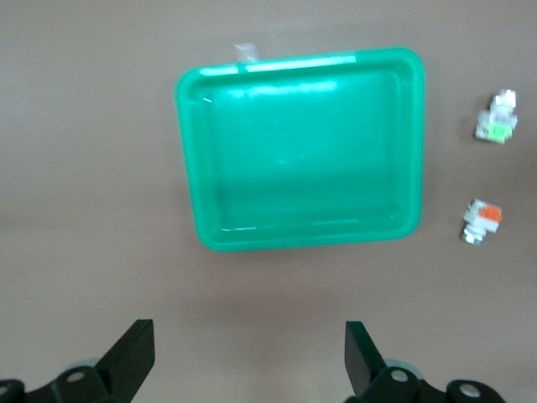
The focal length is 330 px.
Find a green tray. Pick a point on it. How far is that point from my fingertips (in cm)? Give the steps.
Where the fingertips would meet: pixel (250, 328), depth: about 16.4 cm
Green tray: pixel (301, 151), depth: about 48.4 cm
Forward = object depth - fingertip depth = 48.4 - 16.4 = 32.0 cm
Right of the fingertips: about 5.6 cm
Down from the fingertips: about -14.2 cm
Distance = sqrt(forward^2 + right^2 + down^2) = sqrt(32.0^2 + 5.6^2 + (-14.2)^2) = 35.5 cm
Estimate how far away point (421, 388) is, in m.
0.10
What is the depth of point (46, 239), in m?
0.54
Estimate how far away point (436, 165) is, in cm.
48.5
